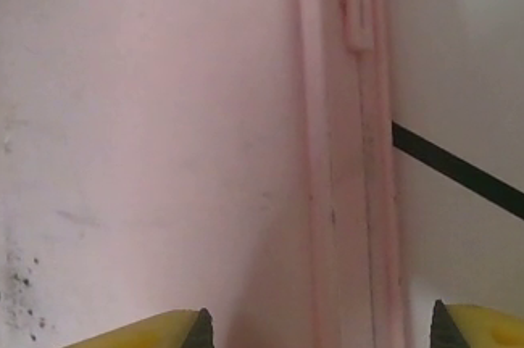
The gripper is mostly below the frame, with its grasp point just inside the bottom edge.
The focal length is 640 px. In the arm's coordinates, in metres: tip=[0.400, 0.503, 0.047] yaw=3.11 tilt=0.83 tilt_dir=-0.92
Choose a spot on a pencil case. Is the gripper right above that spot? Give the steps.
Pencil case: at (163, 37)
Spot straight below the gripper: (321, 341)
Offset right in the picture ≈ -0.029 m
Offset up in the picture ≈ 0.049 m
Picture right, in the arm's axes = (cos(yaw), sin(yaw)) = (cos(3.11), sin(3.11)) = (-1.000, 0.032)
Picture up, in the arm's axes = (-sin(yaw), cos(yaw)) = (-0.032, -1.000)
Move = offset right · picture right + offset up · picture up = -0.029 · (-1.000, 0.032) + 0.049 · (-0.032, -1.000) = (0.027, -0.050) m
Target = tip + move = (0.400, 0.503) + (0.027, -0.050) = (0.427, 0.453) m
Distance to move = √(0.027² + (-0.050)²) = 0.057 m
Lined up (within 0.02 m)? 0.057 ≥ 0.02, so no
